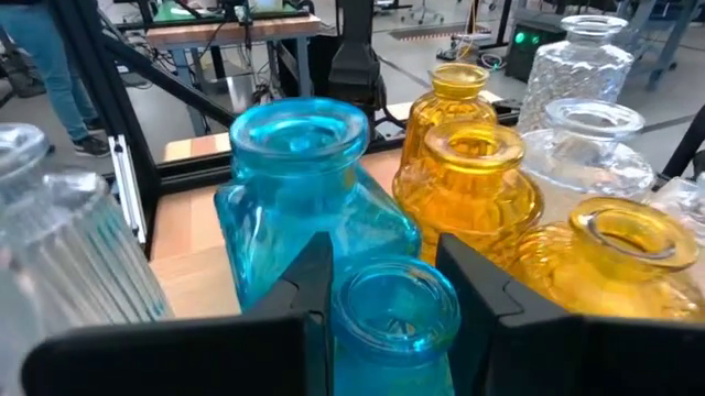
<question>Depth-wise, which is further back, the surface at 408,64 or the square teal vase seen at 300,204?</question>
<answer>The surface at 408,64</answer>
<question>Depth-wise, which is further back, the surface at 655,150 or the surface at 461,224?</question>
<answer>The surface at 655,150</answer>
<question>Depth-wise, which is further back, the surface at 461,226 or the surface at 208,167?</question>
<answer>The surface at 208,167</answer>
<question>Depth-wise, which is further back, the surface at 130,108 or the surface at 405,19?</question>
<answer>The surface at 405,19</answer>
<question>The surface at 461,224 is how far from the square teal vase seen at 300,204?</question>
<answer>7.9 cm</answer>
